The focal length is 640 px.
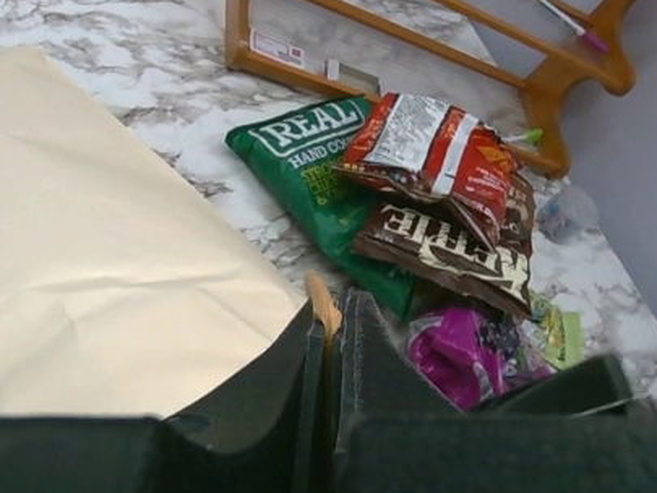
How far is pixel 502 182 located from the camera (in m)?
0.608

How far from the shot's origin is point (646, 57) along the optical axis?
834mm

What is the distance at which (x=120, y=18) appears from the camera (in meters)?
0.643

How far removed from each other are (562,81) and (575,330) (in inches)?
14.94

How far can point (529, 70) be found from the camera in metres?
0.955

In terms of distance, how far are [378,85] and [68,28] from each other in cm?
34.6

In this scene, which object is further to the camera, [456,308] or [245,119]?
[245,119]

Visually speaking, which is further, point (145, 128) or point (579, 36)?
point (579, 36)

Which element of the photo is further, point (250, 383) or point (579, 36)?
point (579, 36)

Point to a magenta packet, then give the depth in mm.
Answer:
[461, 351], 503 mm

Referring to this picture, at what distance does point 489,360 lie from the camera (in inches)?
20.00

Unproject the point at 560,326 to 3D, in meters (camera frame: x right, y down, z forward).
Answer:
(0.264, 0.091, 0.708)

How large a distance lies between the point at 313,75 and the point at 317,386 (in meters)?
0.643

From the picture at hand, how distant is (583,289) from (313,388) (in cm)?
76.6

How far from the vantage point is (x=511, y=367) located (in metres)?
0.535

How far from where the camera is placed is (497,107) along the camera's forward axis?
0.918 meters

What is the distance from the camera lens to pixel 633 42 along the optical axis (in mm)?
847

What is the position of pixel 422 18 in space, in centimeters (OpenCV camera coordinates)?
(14.4, -34.7, 95.0)
